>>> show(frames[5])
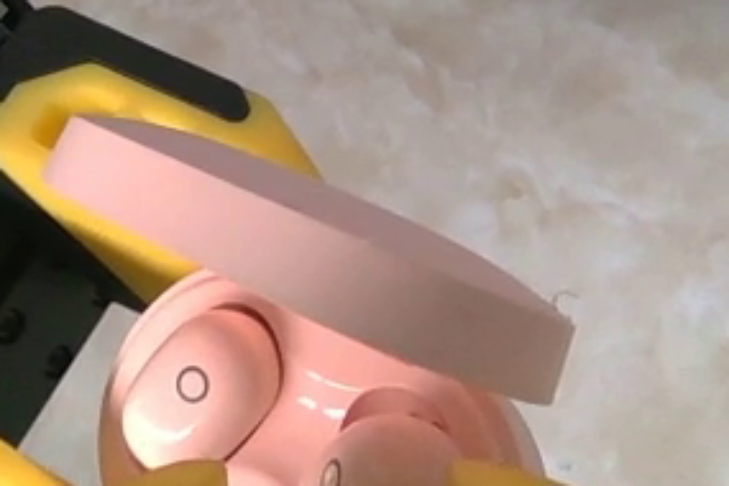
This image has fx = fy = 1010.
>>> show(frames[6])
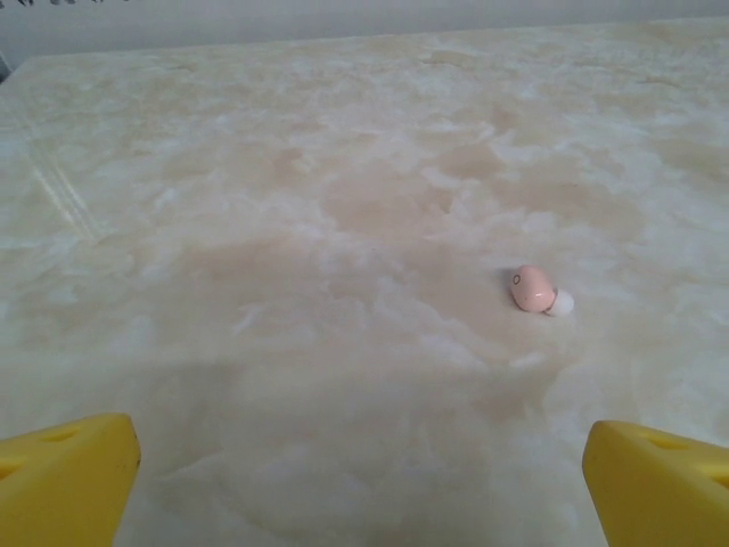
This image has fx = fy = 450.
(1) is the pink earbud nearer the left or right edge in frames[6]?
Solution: right
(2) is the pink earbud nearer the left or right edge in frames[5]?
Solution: left
